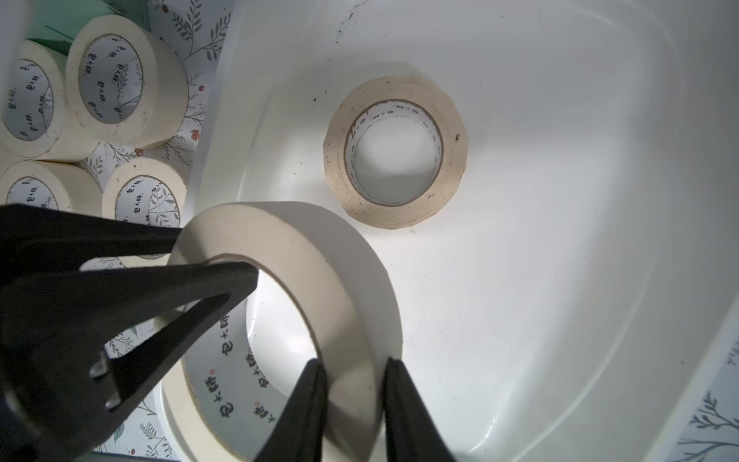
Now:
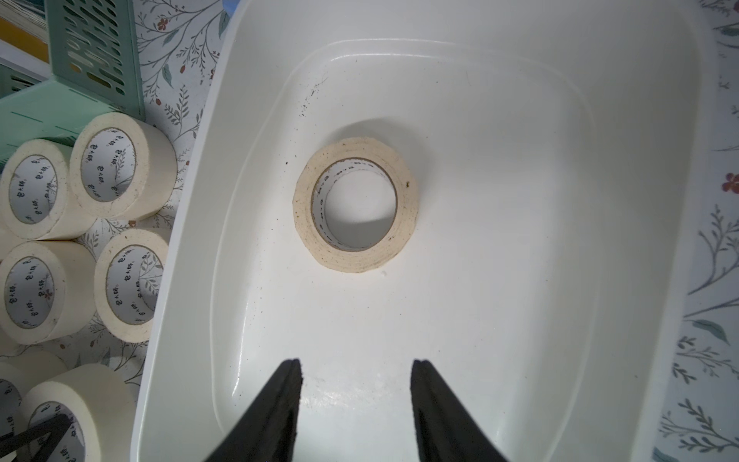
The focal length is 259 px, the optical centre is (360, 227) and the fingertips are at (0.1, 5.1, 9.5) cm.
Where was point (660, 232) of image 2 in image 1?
out of view
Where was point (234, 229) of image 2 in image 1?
[256, 169]
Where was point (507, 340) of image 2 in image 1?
[532, 310]
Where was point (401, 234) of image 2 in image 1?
[442, 193]
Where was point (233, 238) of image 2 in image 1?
[255, 179]
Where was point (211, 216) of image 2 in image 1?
[233, 151]
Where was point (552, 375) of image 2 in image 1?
[574, 349]
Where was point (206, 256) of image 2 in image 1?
[227, 196]
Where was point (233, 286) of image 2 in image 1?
[252, 231]
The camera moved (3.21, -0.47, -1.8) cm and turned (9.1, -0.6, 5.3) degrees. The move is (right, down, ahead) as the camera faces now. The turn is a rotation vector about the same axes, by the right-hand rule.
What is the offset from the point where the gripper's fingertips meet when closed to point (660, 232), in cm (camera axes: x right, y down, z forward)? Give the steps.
In image 1: out of view, so can't triangulate
Depth by eye: about 15.6 cm
Right of the camera = (x - centre x) * depth / focal length = (660 - 360) * 15.6 / 259 = 18.1 cm
Down from the camera = (y - centre y) * depth / focal length = (232 - 227) * 15.6 / 259 = 0.3 cm
From the fingertips = (right, down, depth) - fingertips = (18.1, 0.3, 15.6) - (0.1, 5.1, 9.5) = (18.0, -4.8, 6.1) cm
Is that point where the fingertips would close? no
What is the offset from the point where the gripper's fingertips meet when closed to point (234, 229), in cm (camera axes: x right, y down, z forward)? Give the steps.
In image 1: (256, 169)
Lens distortion: small
With the camera's turn undone = (256, 169) rotated by (-9.1, 0.6, -5.3) degrees = (258, 221)
Parallax in x = 258 - 234 = 24 px
Pixels from centre = 258 - 360 = -102 px
Depth = (focal length * move right - pixels from centre * move ahead) / parallax = (259 * 3.21 - (-102) * (-1.8)) / 24 = (831.39 - 183.6) / 24 = 647.79 / 24 = 27.0 cm
Right of the camera = (x - centre x) * depth / focal length = (234 - 360) * 27.0 / 259 = -13.1 cm
Down from the camera = (y - centre y) * depth / focal length = (229 - 227) * 27.0 / 259 = 0.2 cm
From the fingertips = (right, down, depth) - fingertips = (-13.1, 0.2, 27.0) - (0.1, 5.1, 9.5) = (-13.2, -4.9, 17.5) cm
Is that point where the fingertips would close? no
